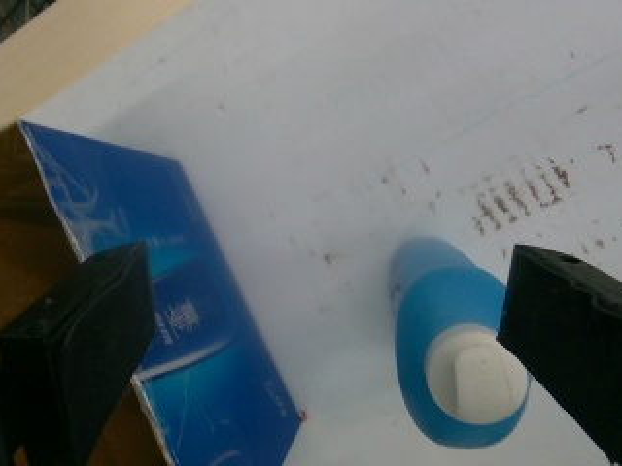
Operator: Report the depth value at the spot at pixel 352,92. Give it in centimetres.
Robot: Looks like 33.6 cm.
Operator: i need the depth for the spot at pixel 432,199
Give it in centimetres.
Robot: I'd estimate 33.0 cm.
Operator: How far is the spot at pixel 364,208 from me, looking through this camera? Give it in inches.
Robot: Depth: 13.3 in.
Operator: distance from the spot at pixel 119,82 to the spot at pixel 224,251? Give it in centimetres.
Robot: The distance is about 18.1 cm.
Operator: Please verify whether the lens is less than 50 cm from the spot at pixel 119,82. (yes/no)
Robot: yes
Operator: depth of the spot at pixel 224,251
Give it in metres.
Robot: Looks like 0.358 m.
